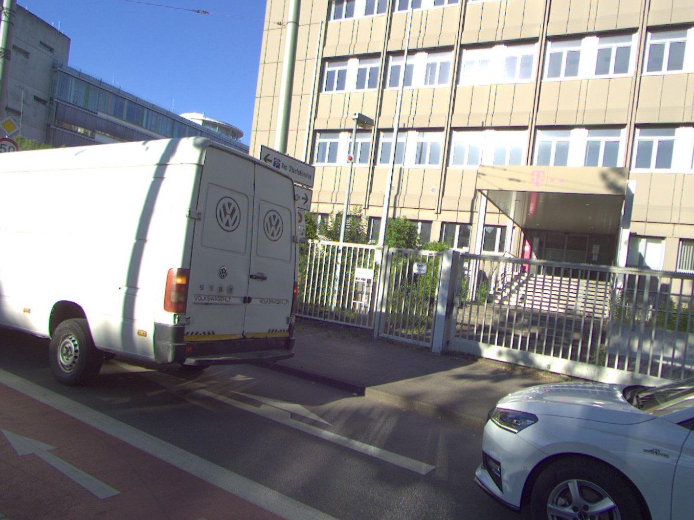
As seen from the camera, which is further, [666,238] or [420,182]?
[420,182]

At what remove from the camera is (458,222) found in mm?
27201

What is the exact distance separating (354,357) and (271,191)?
388cm

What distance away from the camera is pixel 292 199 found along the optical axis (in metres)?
5.92

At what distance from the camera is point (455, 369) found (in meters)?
8.16

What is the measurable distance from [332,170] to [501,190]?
16.7 meters

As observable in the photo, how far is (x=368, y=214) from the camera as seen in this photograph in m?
29.9

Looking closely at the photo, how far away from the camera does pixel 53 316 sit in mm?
5465

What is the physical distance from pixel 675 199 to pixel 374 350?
20.4 metres

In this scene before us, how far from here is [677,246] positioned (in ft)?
72.0

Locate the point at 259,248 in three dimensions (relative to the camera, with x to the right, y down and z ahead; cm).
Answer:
(-96, -12, 539)

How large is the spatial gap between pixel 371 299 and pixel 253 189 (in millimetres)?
5926

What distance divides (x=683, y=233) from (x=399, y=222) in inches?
532

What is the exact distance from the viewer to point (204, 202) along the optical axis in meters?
4.72

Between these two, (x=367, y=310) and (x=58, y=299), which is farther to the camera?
(x=367, y=310)

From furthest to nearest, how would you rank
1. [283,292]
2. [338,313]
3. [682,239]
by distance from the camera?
[682,239]
[338,313]
[283,292]

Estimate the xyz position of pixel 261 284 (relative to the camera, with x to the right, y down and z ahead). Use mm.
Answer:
(-950, 264, 5428)

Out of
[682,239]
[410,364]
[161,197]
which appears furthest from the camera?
[682,239]

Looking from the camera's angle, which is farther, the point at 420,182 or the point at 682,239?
the point at 420,182

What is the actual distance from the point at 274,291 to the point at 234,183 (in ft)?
4.14

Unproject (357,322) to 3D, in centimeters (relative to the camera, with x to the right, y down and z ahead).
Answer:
(23, 136, 1086)

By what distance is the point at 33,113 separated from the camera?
60.1 m

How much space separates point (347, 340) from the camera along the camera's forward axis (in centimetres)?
1013
